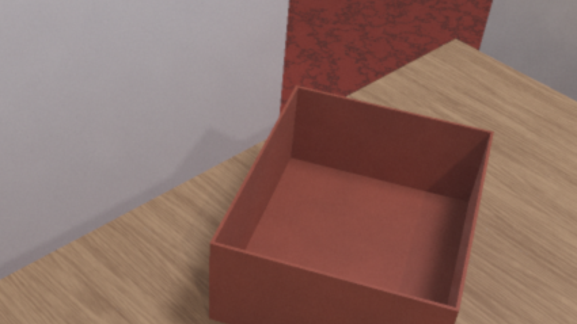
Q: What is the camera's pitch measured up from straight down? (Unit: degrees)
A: 51
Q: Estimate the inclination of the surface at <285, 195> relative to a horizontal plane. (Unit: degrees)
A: 0
